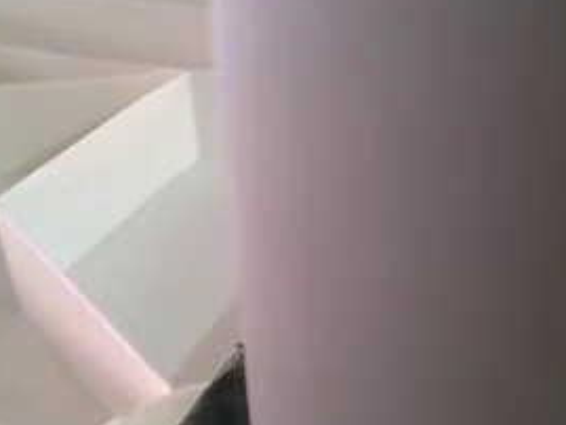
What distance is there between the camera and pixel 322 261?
53 mm

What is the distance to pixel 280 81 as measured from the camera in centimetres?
5.2

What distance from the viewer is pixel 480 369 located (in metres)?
0.049

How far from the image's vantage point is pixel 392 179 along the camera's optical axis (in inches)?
1.89

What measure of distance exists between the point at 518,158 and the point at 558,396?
1.5cm

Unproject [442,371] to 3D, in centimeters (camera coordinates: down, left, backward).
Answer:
(1.0, -1.0, -5.0)

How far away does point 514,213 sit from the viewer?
0.045 metres

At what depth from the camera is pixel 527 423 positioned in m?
0.049

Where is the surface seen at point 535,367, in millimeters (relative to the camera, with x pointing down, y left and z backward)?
(9, -15, -48)

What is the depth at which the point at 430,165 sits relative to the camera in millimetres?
46

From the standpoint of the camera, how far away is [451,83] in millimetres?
44

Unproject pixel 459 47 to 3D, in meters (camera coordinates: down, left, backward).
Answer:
(-0.008, -0.009, -0.044)

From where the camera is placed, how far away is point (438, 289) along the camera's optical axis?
0.049 metres
